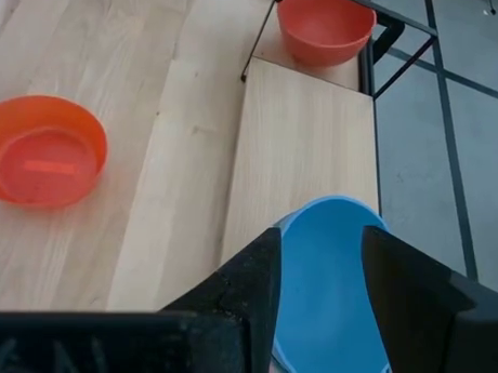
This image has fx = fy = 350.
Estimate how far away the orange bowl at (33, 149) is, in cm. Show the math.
Physical size ≈ 11.2 cm
Edges: (34, 96), (34, 205)
Size in pixels = 205 - 96 = 109 px
Depth = focal length · physical size / size in pixels = 350 · 11.2 / 109 = 36.0 cm
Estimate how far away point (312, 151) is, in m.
0.457
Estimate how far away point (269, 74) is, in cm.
47.8
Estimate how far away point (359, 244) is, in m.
0.349
